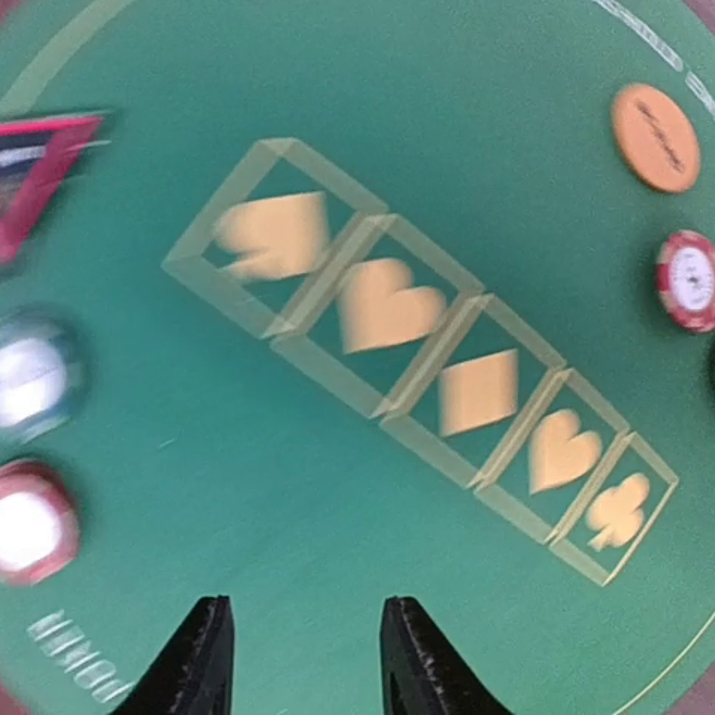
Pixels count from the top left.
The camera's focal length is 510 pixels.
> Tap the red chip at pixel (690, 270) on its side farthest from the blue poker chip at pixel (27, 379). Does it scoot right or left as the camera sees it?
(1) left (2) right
1
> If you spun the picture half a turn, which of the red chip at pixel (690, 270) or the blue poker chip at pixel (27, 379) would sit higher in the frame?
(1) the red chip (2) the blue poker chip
2
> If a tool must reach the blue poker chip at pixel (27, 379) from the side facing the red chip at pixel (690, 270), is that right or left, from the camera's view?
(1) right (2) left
1
